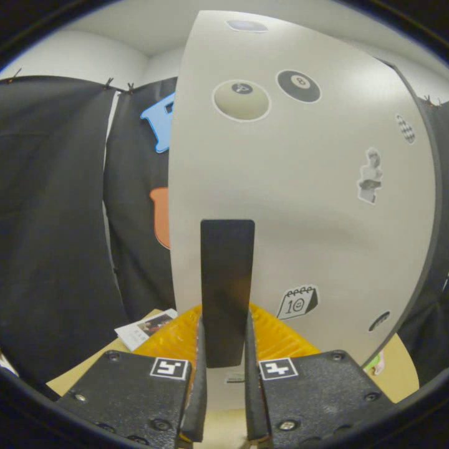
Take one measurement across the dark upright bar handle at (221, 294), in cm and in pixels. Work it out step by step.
Actual size ~ 3.1 cm
Opposite edges: (201, 294), (250, 294)
Size in pixels = 250 - 201 = 49 px
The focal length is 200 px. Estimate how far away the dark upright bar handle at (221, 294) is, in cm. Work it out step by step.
Depth = focal length * actual size / size in pixels = 200 * 3.1 / 49 = 12.7 cm
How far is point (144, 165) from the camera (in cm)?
82.2
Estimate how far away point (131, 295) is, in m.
0.92
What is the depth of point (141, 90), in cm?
80.1
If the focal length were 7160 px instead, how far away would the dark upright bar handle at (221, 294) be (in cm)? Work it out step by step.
Depth = focal length * actual size / size in pixels = 7160 * 3.1 / 49 = 453.0 cm
